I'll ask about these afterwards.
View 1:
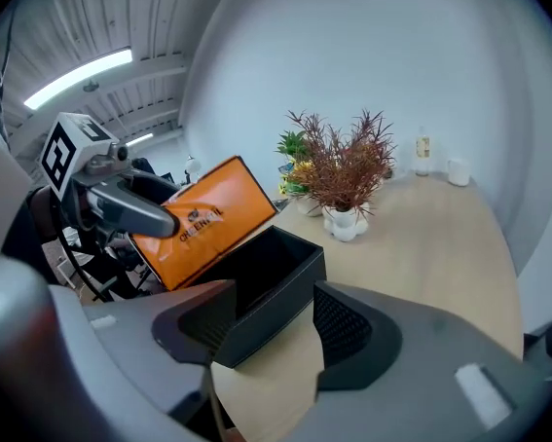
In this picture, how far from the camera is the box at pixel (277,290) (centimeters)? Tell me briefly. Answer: It's 17.5 cm away.
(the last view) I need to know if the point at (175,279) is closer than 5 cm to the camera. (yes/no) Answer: no
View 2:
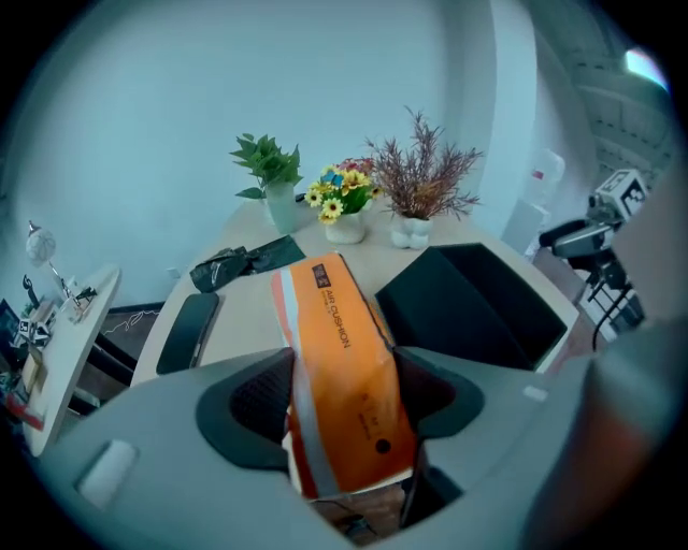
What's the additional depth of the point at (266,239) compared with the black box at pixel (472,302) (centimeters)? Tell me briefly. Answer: 27.2 cm.
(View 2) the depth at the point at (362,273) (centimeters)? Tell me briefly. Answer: Close to 32.6 cm.
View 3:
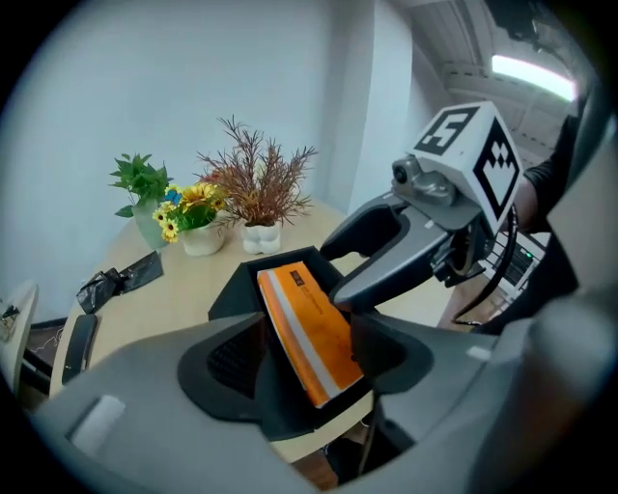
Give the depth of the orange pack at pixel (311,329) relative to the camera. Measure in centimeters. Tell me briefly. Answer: I'd say 12.9 cm.
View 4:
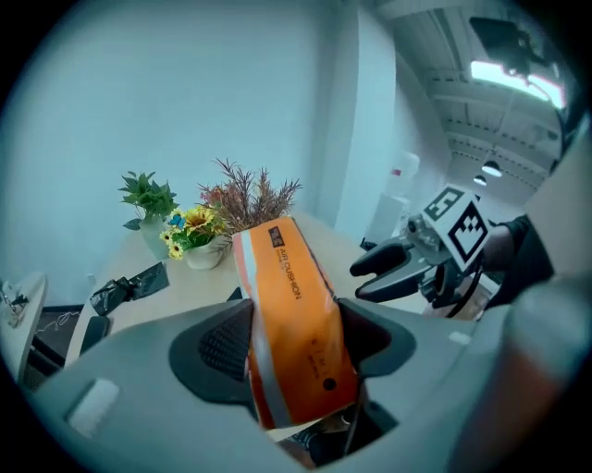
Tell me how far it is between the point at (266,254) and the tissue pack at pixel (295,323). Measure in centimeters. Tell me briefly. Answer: 5.3 cm or so.
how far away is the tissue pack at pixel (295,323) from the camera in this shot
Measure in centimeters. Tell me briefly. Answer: I'd estimate 7.9 cm.
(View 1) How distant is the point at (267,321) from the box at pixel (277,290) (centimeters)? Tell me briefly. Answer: roughly 5.2 cm
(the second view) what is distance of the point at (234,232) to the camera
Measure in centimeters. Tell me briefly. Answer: 48.0 cm, roughly.
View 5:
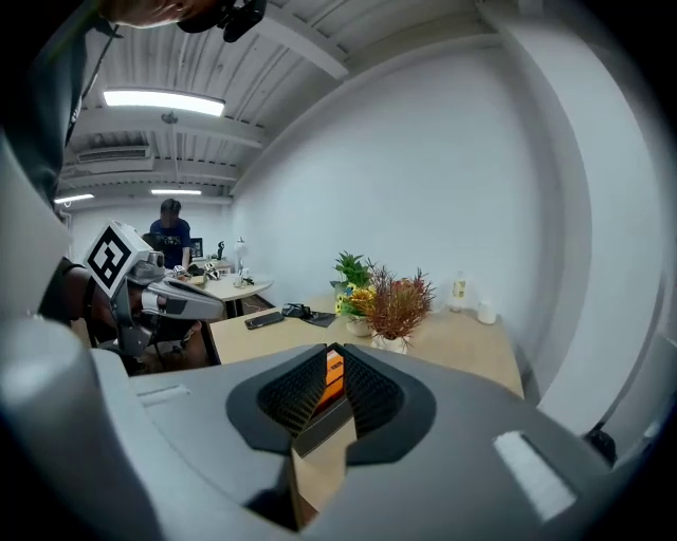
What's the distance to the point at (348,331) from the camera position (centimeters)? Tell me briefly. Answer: It's roughly 59.6 cm from the lens.
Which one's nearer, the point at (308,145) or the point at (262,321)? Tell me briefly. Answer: The point at (262,321) is nearer.
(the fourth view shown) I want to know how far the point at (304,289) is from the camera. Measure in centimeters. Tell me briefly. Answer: The depth is 8.7 cm.
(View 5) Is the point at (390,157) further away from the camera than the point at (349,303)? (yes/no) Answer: yes
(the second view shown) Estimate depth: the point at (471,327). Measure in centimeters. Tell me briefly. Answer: About 14.6 cm from the camera.
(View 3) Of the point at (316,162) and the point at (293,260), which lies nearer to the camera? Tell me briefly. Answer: Should be the point at (293,260).
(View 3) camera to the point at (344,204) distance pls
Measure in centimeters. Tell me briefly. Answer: Around 112.3 cm.
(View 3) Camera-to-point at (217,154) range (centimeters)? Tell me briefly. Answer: The depth is 64.1 cm.
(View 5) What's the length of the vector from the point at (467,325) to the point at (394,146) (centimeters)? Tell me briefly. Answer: Estimated: 116.0 cm.
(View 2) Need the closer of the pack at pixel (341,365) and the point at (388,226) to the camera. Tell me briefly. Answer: That would be the pack at pixel (341,365).
